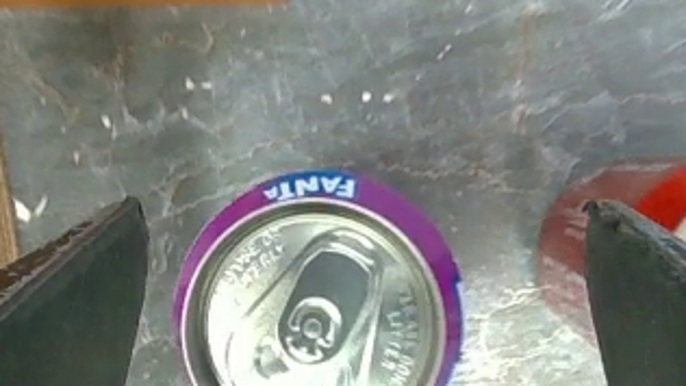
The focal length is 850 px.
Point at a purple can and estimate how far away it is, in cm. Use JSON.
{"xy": [318, 296], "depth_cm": 17.3}
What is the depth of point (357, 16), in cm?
28.9
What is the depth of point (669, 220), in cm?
17.6
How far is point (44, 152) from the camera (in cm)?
28.9
